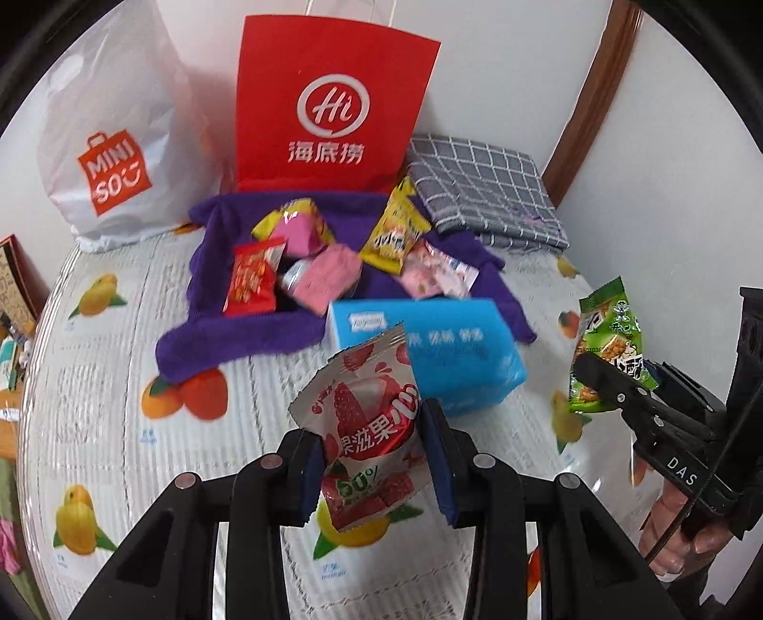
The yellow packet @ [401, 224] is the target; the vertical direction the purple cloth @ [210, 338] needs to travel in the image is up.
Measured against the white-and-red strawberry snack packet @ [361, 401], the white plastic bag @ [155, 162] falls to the left in the image.
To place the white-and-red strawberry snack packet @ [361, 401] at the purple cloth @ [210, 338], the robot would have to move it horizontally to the left in the image.
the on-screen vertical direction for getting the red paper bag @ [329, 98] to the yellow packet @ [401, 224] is down
